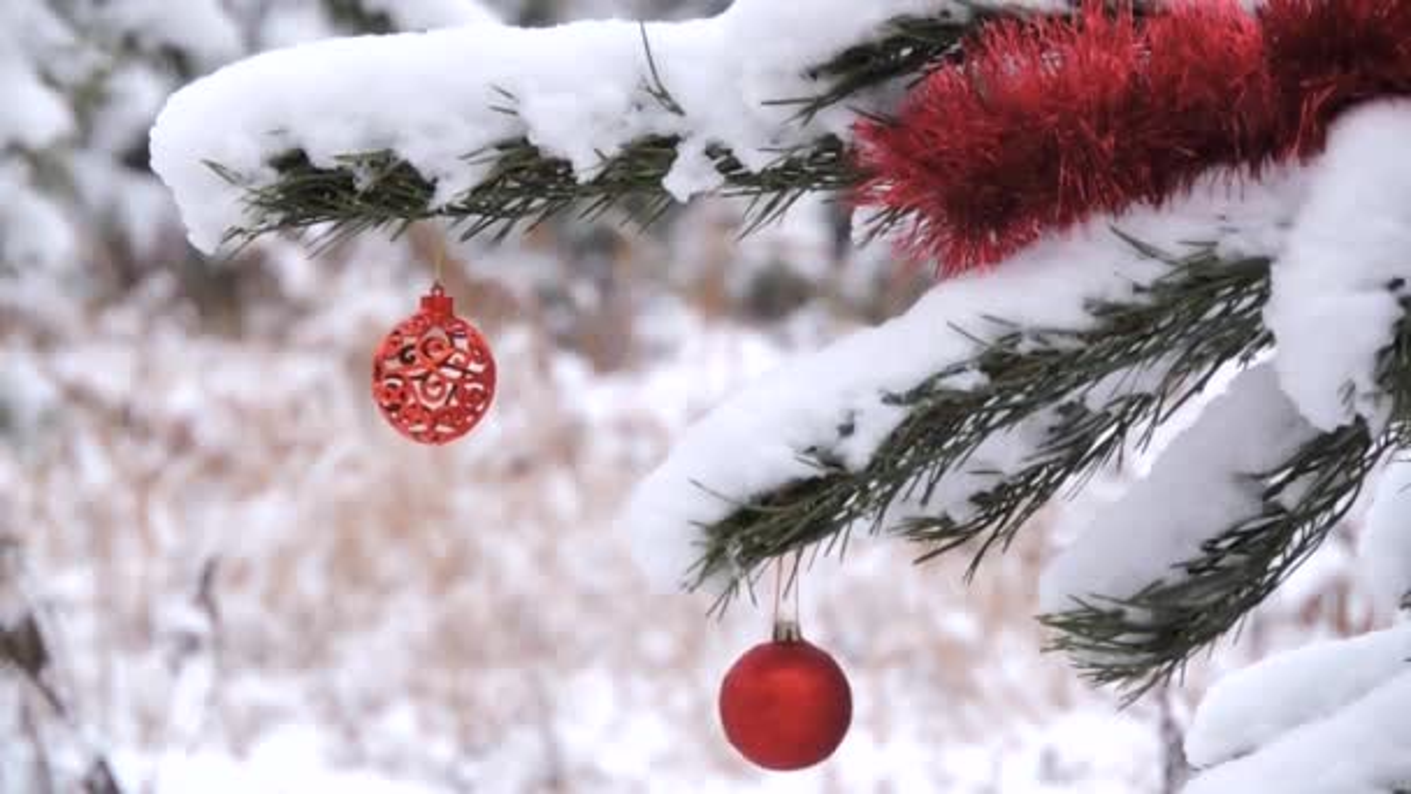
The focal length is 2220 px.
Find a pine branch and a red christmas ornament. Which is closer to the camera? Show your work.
Pine branch: at (616, 175), depth ≈ 89.8 cm
Red christmas ornament: at (432, 372), depth ≈ 102.6 cm
Compare the depths: 89.8 < 102.6
Closer to the camera: pine branch
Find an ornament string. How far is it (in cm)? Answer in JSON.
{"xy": [783, 595], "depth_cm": 94.8}
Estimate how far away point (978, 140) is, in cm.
82.1
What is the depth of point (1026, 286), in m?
0.827
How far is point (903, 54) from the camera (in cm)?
87.9
